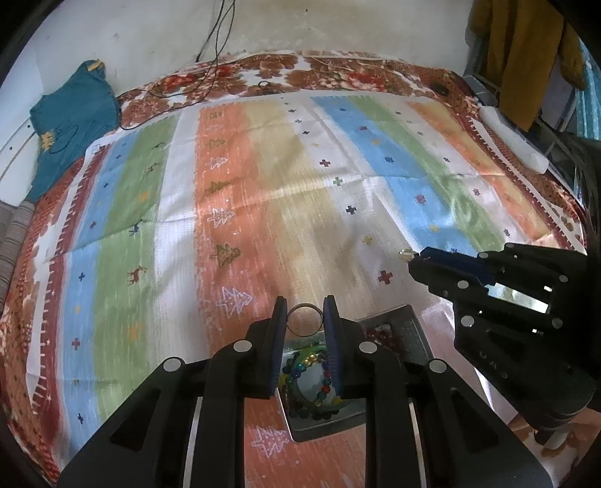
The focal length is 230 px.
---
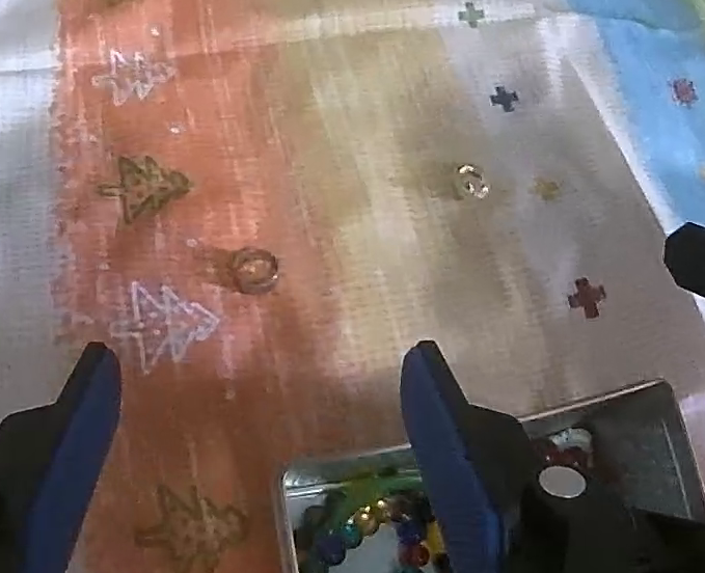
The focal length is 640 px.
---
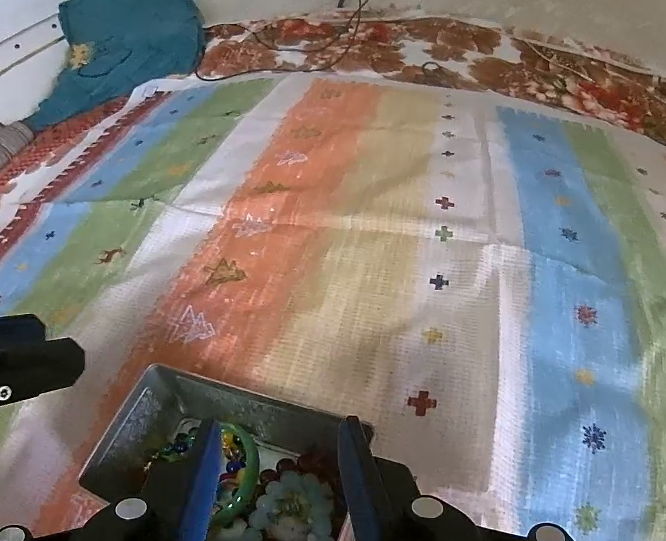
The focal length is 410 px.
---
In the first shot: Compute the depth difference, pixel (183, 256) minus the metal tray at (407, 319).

78mm, approximately.

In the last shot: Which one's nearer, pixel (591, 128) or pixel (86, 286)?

Pixel (86, 286) is closer to the camera.

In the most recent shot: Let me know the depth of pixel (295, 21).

Roughly 908mm from the viewpoint.

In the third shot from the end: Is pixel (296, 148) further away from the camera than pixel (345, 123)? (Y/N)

N

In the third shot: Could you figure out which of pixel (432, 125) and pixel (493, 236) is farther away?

Looks like pixel (432, 125).

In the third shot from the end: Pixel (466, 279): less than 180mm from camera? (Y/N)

Y

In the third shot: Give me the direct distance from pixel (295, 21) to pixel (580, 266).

Looks like 892mm.

